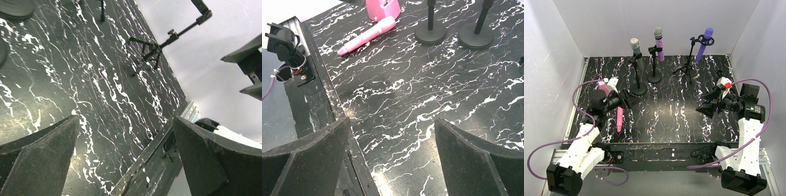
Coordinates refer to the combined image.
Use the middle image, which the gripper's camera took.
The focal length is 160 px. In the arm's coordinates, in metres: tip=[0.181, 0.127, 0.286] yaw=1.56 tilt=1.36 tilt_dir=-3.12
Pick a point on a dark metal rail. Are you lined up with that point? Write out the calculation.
Dark metal rail: pixel (323, 102)
Where the gripper would land if it went straight down: (411, 160)
Offset right in the image ≈ -0.268 m
Offset up in the image ≈ 0.182 m
Image right, in the arm's axes = (cos(yaw), sin(yaw)) = (cos(1.56), sin(1.56)) = (0.011, 1.000)
Image up, in the arm's axes = (-sin(yaw), cos(yaw)) = (-1.000, 0.011)
Move = offset right × image right + offset up × image up = -0.268 × (0.011, 1.000) + 0.182 × (-1.000, 0.011) = (-0.185, -0.266) m
Target = tip + move = (0.181, 0.127) + (-0.185, -0.266) = (-0.004, -0.139) m
Length of the move = √((-0.185)² + (-0.266)²) = 0.324 m
Lined up (within 0.02 m)? 0.324 ≥ 0.02, so no
